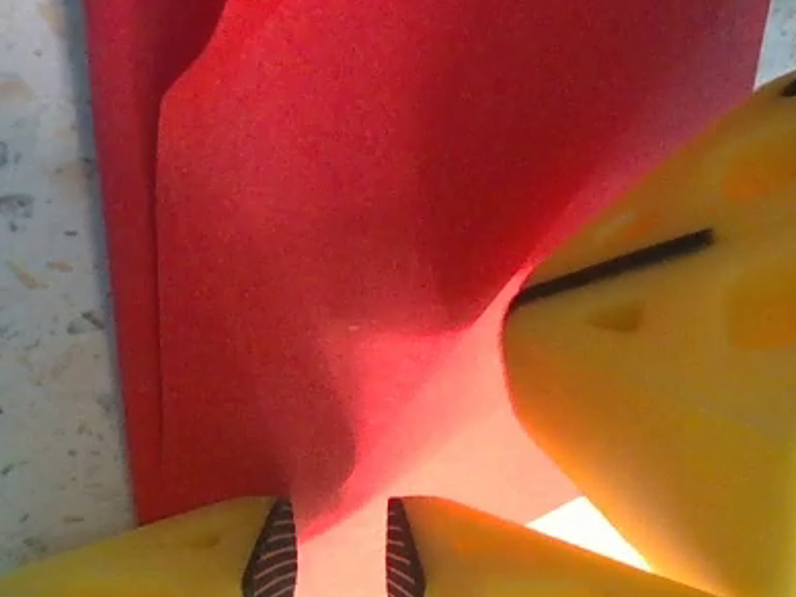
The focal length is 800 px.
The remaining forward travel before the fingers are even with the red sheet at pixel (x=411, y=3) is 0.012 metres.
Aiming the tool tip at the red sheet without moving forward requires 0.007 metres to the right and 0.058 metres up.
